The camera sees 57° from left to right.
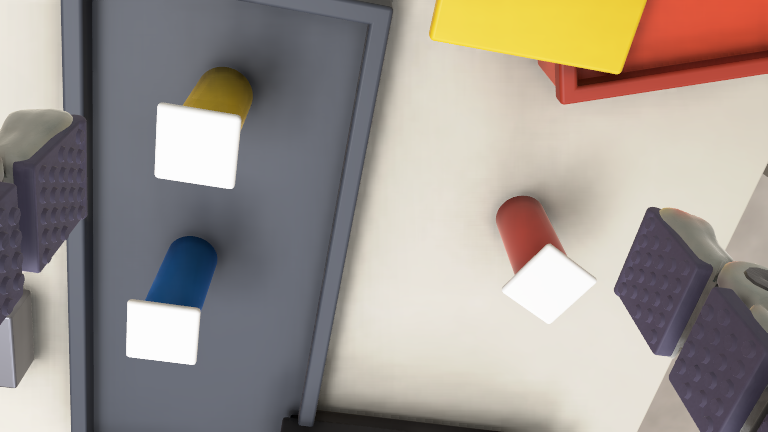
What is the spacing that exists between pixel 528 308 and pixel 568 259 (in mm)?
32

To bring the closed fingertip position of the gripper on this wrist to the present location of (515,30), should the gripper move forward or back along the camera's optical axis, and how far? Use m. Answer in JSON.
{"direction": "forward", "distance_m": 0.139}

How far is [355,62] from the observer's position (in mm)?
350

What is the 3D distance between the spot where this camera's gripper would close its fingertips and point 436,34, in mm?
158

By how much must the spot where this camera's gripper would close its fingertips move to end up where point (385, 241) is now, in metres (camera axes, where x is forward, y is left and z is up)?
(0.259, -0.004, -0.016)

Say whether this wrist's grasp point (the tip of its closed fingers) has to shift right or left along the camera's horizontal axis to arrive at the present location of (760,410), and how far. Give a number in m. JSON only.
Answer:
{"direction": "right", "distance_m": 0.065}

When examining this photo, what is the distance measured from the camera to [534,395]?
0.47m

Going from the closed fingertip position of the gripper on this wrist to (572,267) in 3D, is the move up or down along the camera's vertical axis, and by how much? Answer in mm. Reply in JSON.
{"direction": "down", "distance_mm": 26}

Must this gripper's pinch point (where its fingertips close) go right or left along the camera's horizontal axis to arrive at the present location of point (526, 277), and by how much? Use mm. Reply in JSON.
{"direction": "right", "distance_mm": 71}

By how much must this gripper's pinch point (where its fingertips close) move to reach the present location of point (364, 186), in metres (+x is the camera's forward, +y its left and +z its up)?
(0.242, 0.008, 0.015)

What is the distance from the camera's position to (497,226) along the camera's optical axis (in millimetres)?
401

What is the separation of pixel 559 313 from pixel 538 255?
0.04m

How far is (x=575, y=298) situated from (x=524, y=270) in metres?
0.03

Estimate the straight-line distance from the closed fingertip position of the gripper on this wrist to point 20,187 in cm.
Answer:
6.6

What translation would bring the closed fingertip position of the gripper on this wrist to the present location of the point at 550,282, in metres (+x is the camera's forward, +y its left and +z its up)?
(0.191, -0.083, -0.034)

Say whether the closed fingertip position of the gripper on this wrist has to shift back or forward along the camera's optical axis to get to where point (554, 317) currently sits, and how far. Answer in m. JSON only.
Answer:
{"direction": "forward", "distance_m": 0.201}

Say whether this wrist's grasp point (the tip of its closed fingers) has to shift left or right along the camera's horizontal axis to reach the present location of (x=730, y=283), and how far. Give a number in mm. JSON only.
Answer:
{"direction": "right", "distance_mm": 65}

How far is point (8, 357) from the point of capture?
40.5cm

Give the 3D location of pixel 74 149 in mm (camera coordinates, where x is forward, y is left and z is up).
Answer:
(132, 58, 12)

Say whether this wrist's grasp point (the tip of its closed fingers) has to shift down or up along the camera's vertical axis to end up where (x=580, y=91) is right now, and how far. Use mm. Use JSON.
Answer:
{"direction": "up", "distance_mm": 54}
